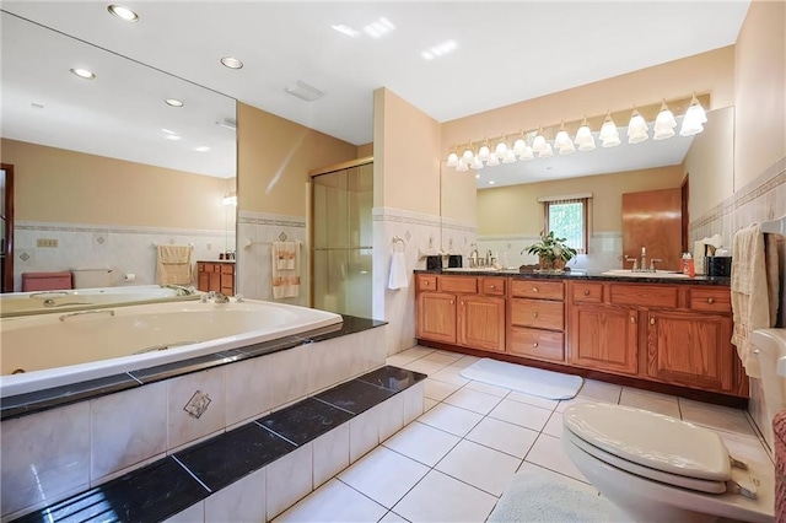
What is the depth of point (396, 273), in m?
2.87
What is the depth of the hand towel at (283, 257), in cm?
337.4
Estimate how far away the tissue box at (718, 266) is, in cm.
197.9
